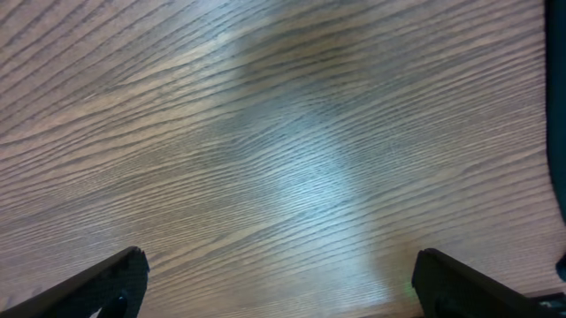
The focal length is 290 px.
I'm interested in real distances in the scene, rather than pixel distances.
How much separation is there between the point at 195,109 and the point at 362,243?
0.653 feet

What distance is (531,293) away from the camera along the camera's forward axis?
0.309 meters

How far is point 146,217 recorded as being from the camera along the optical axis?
0.277 m

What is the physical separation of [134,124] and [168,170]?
4.7 cm

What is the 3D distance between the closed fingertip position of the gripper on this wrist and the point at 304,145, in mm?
143

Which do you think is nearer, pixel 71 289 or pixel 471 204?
pixel 71 289

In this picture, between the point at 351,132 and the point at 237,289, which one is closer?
the point at 351,132

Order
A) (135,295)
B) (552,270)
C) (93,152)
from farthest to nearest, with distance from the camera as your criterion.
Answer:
(552,270), (93,152), (135,295)

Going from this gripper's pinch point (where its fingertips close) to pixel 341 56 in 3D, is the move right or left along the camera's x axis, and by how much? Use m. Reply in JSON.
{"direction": "right", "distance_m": 0.042}

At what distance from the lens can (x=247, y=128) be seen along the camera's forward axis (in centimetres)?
22.4

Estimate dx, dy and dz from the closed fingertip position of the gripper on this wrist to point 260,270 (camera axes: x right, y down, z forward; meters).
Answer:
(-0.021, 0.087, 0.215)

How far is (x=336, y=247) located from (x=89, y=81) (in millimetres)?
257

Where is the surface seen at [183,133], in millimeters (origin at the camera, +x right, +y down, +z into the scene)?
(-77, -19, 229)

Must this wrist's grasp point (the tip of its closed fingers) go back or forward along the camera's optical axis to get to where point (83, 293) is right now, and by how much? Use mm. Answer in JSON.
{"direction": "back", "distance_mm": 29}

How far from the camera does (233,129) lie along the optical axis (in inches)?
8.85

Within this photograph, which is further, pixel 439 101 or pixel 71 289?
pixel 439 101

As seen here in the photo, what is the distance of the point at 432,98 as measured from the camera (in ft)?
0.671

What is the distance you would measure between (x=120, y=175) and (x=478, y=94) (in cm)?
29.2

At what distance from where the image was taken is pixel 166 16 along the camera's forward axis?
18.5cm

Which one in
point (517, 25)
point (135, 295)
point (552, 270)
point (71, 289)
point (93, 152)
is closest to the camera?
point (71, 289)

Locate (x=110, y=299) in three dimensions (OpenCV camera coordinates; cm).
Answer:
(-4.5, 3.8, 7.6)

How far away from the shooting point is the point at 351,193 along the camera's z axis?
251mm

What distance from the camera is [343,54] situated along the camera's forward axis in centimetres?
19.2

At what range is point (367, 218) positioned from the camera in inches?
10.44

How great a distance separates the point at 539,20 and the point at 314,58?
140 millimetres

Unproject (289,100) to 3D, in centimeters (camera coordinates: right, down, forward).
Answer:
(0.7, -4.2, 21.0)

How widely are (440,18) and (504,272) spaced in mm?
272
